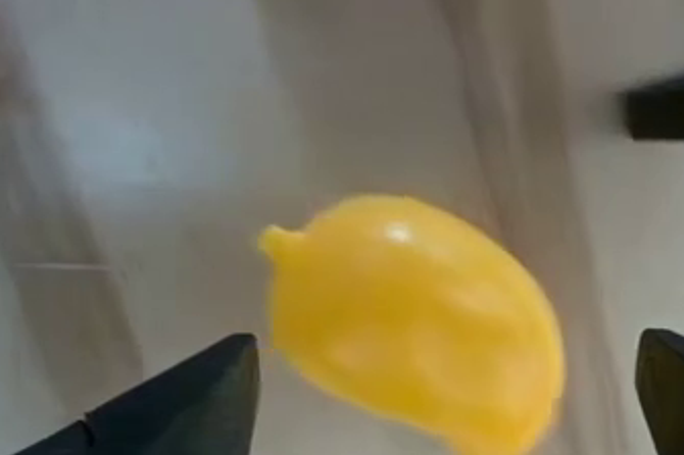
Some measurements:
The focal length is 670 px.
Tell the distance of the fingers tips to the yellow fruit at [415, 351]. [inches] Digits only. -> 0.5
